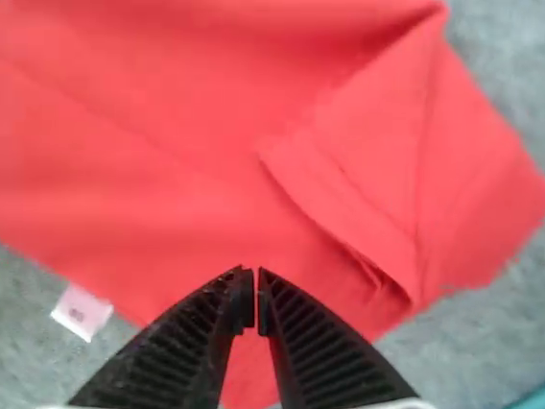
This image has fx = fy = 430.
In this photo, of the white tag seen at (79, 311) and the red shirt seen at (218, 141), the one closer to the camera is the red shirt.
